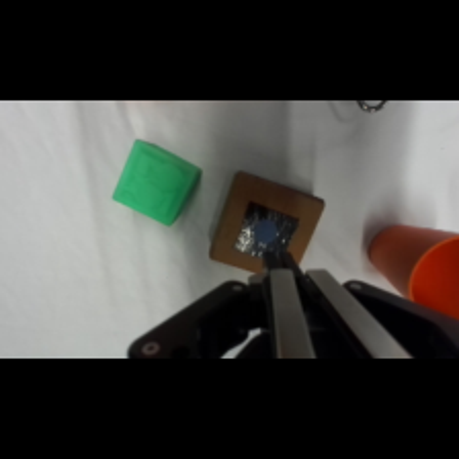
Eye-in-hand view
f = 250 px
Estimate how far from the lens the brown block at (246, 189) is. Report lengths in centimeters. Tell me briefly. The brown block at (246, 189) sits 22.8 cm from the camera.
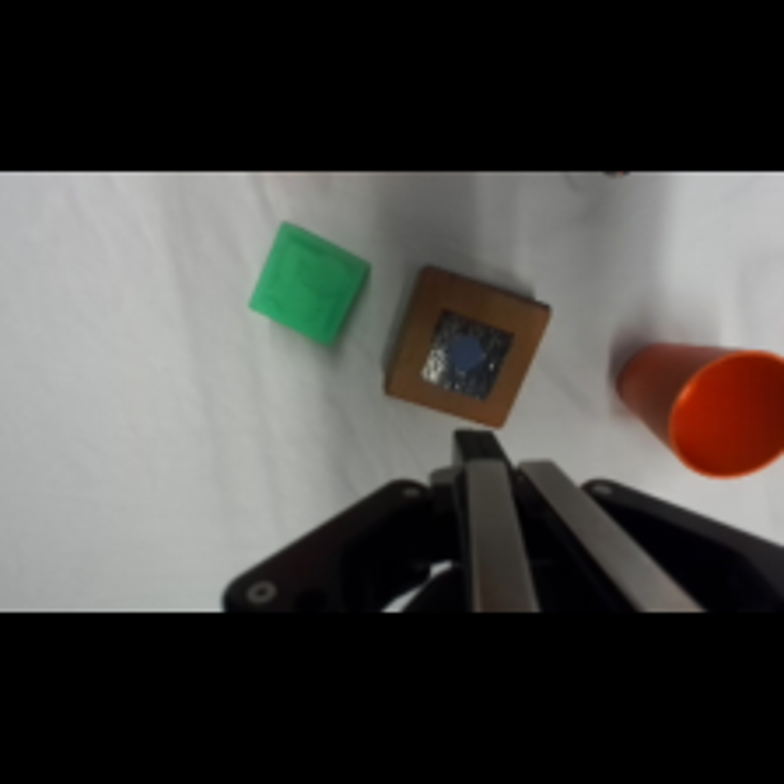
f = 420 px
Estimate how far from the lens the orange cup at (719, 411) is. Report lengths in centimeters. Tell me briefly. The orange cup at (719, 411) sits 30.3 cm from the camera.
